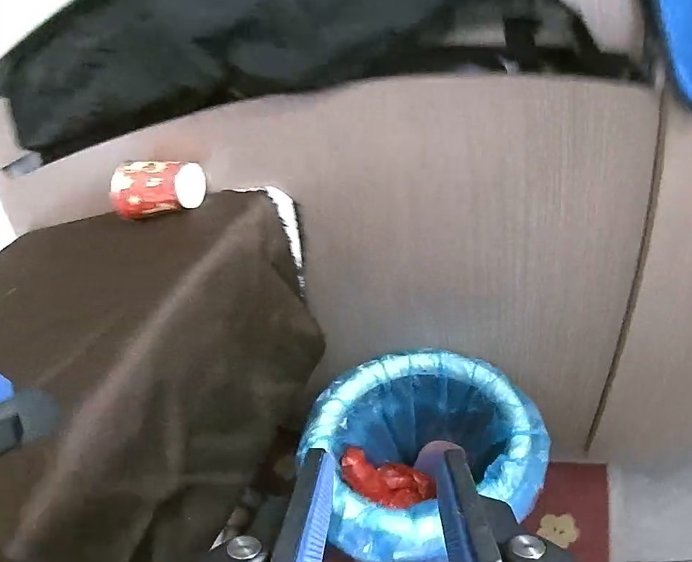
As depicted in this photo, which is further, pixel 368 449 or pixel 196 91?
pixel 368 449

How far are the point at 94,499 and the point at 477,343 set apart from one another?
0.410 m

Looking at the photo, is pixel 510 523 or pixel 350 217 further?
pixel 350 217

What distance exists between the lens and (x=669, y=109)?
26.6 centimetres

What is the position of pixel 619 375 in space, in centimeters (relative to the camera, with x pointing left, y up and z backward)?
(-30.8, -10.0, -43.1)

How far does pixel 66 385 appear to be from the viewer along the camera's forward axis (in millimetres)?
253

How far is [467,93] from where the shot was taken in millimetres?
336

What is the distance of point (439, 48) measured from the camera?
0.317 meters

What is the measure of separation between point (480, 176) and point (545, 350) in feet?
0.707

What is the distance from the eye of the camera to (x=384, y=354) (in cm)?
54.1

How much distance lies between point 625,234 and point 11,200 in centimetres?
86.7

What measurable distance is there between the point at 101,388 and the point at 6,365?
0.461 feet

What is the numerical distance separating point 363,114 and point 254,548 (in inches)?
14.35

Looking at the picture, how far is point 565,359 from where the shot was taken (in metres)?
0.457

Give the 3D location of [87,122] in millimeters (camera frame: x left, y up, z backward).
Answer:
(308, 197, -447)

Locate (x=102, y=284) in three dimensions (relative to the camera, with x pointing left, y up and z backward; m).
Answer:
(0.215, 0.003, -0.355)

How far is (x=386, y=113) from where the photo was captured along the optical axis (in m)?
0.369

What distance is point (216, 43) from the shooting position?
1.128 ft

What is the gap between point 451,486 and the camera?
0.303ft

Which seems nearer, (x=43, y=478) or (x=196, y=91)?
(x=43, y=478)

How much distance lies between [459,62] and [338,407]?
0.361 meters

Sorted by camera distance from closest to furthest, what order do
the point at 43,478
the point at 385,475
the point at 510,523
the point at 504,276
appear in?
1. the point at 510,523
2. the point at 43,478
3. the point at 504,276
4. the point at 385,475

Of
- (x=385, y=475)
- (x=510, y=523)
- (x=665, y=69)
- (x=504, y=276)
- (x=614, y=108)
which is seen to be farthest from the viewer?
(x=385, y=475)
